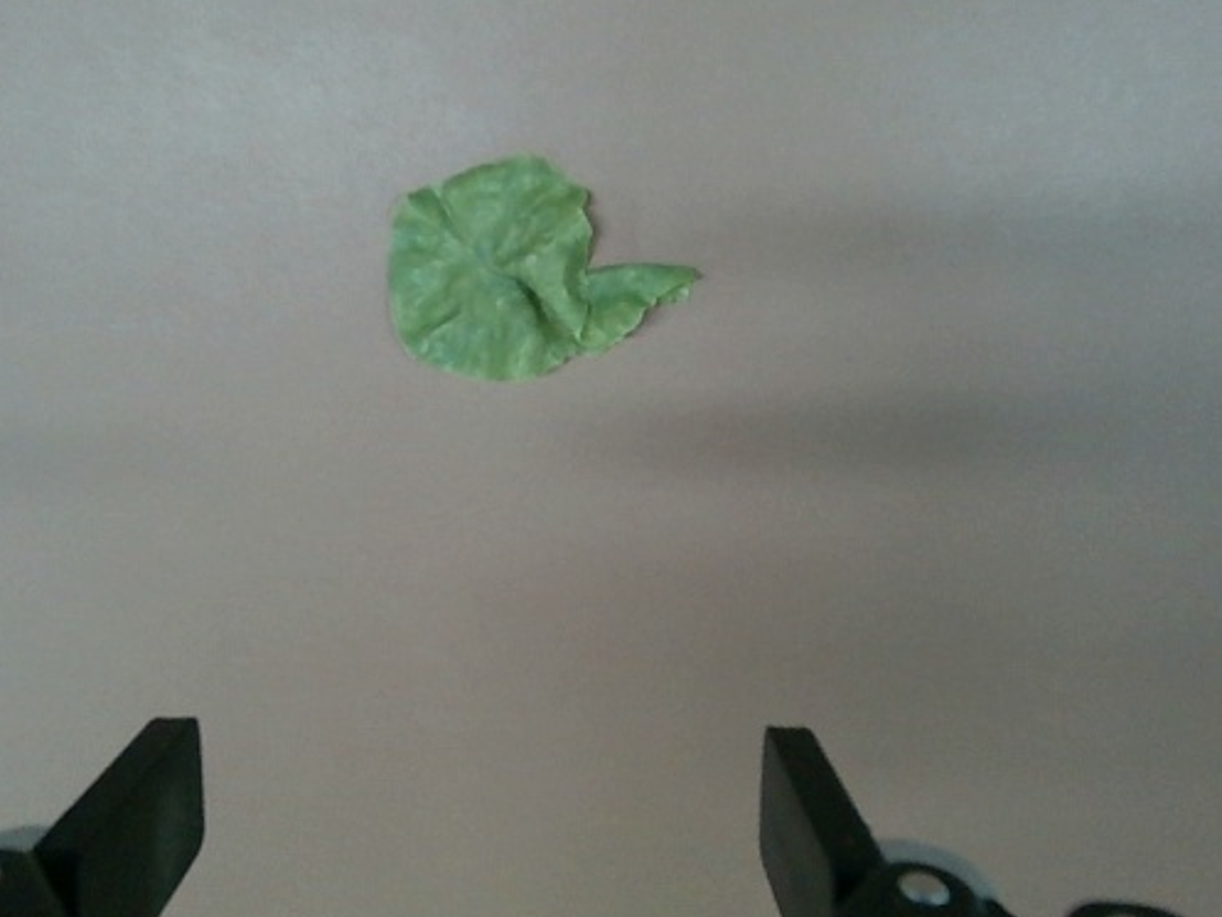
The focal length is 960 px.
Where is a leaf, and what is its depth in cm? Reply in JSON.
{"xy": [495, 293], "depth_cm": 47.0}
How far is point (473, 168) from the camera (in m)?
0.461
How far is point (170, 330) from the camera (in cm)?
48.7
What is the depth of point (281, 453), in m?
0.501
